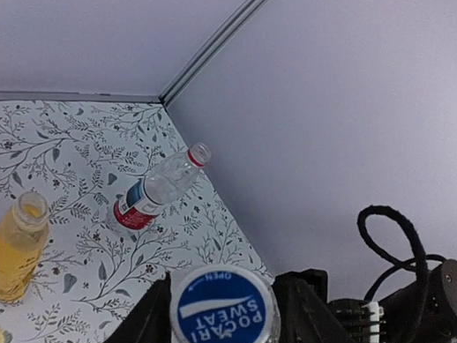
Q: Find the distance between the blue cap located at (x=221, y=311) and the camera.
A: 7.5cm
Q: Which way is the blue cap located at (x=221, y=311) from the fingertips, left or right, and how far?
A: 0.2cm to the left
